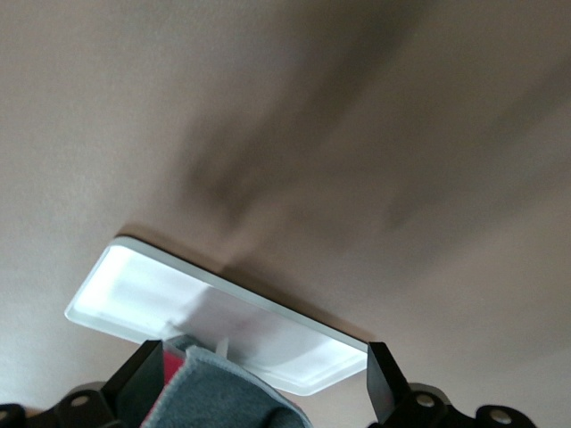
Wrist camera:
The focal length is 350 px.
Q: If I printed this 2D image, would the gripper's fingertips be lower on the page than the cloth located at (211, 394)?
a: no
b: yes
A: a
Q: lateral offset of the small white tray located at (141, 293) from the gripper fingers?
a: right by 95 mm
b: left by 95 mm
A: b
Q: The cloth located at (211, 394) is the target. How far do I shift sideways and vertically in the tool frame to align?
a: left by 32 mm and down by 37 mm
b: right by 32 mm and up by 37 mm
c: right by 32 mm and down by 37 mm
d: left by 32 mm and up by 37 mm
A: a
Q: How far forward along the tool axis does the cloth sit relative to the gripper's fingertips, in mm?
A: 22 mm
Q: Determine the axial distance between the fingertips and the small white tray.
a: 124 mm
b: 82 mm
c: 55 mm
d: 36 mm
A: b
